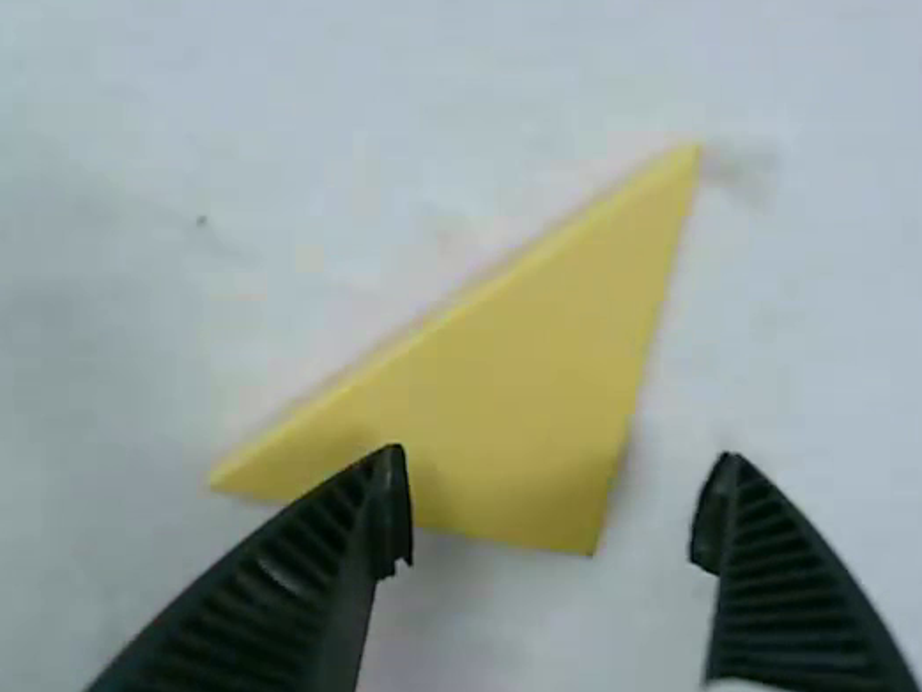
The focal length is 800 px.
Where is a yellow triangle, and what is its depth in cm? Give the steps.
Location: (507, 395)
Edges: (449, 309), (599, 526)
Span in the image = sqrt((599 - 449)^2 + (526 - 309)^2) = 264 px
Physical span: about 4.6 cm
Depth = focal length * physical span / span in the image = 800 * 4.6 / 264 = 13.9 cm
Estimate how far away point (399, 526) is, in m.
0.12
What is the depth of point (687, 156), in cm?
12.0
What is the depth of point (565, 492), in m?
0.14
